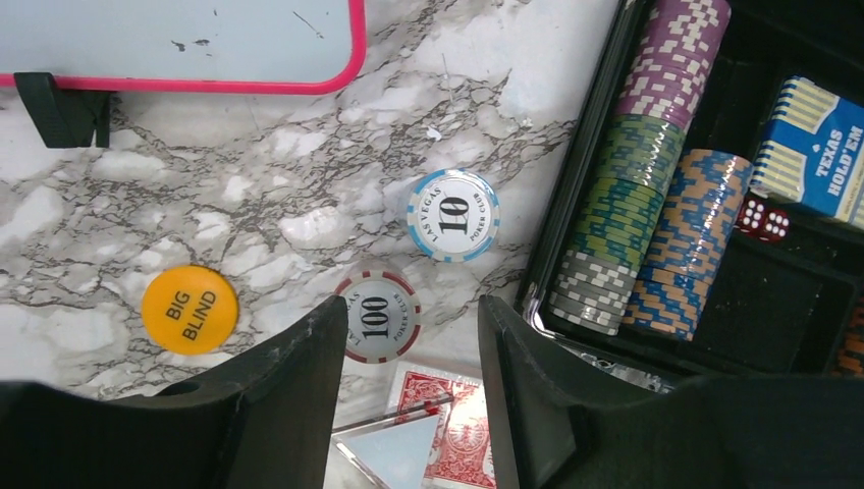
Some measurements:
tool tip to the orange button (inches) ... 6.0
